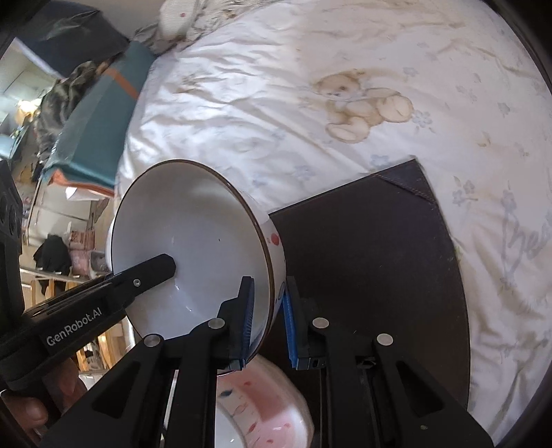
| depth of point <346, 312> | 17 cm |
| straight-line distance point <293, 98> to point <364, 116> | 11 cm |
| point <293, 98> depth (from camera) | 25 cm |
| larger camera distance point <203, 236> or point <364, 116> | point <364, 116> |
